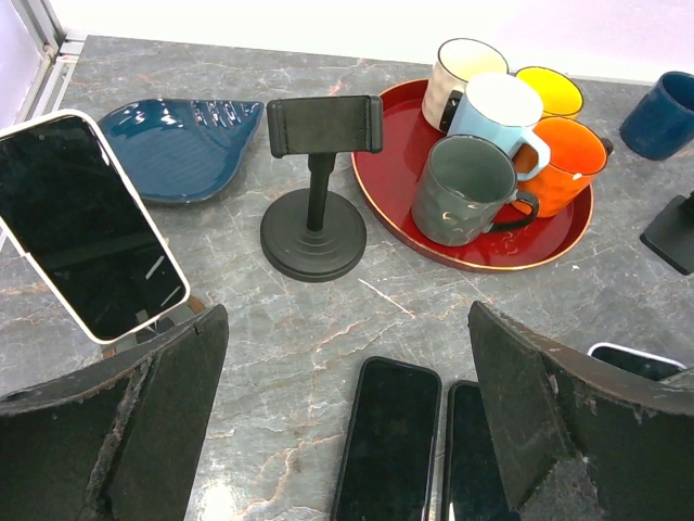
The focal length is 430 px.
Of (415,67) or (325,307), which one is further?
(415,67)

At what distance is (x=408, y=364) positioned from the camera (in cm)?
39.3

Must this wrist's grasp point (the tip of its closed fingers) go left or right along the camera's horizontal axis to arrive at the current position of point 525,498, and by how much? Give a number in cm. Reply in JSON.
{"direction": "right", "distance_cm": 4.4}

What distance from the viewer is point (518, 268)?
17.61 inches

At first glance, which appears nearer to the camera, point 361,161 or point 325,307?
point 325,307

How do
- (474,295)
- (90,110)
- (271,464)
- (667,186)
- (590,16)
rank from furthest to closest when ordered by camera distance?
(590,16) → (667,186) → (90,110) → (474,295) → (271,464)

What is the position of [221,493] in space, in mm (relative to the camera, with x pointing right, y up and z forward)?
(-103, -181, 330)

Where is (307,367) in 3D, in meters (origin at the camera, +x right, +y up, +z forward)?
(-0.042, -0.096, 0.388)

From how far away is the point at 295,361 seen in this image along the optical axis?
0.39 m

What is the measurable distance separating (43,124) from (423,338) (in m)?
0.34

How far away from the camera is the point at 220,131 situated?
0.49 meters

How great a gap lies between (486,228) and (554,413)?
398 mm

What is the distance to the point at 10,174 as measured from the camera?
0.804 feet

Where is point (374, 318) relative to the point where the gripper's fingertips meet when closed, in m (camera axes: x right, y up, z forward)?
(0.023, -0.037, 0.272)

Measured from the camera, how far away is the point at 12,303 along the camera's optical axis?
0.38m

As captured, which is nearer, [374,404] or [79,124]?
[79,124]

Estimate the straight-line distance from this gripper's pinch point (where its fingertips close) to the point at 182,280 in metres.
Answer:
0.21

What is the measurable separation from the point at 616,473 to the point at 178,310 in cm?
37.8

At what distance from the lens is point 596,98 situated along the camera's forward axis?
661 mm

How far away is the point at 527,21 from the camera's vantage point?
2.063 ft

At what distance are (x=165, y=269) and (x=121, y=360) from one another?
9.15 inches

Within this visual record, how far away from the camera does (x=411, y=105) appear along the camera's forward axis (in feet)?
1.91

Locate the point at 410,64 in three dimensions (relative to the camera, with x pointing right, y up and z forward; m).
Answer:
(0.086, 0.296, 0.634)

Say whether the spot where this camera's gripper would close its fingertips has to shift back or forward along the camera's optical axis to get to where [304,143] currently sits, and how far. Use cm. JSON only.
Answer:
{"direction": "forward", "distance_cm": 13.4}

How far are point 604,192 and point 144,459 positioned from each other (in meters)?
0.61

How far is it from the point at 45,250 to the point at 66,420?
251mm

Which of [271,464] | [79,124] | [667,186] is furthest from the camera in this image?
[667,186]
